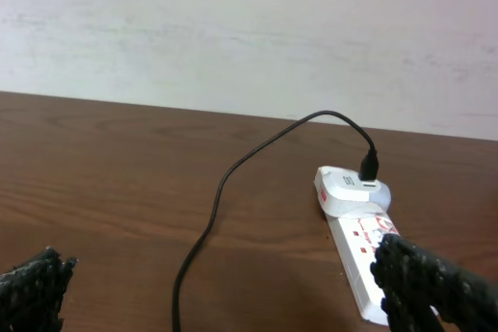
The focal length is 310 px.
Input: Is the gap between the fingertips and the white adaptor located at column 353, row 200 smaller than 15 cm? Reply YES or NO.
Output: NO.
